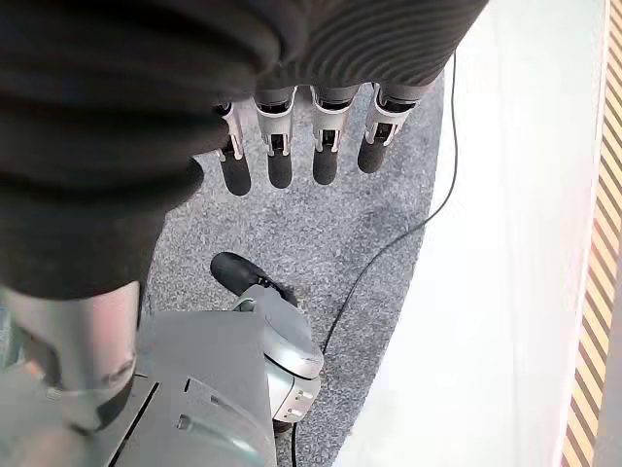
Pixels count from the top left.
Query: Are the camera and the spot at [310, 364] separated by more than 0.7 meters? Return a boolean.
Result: false
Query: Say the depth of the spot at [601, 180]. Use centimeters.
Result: 80.4 centimeters
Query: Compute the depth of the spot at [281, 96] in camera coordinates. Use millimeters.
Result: 122 millimeters
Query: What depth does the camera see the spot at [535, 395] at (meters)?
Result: 0.685 meters
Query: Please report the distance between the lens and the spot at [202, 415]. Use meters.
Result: 0.124 meters
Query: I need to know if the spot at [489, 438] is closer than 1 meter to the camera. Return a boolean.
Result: true
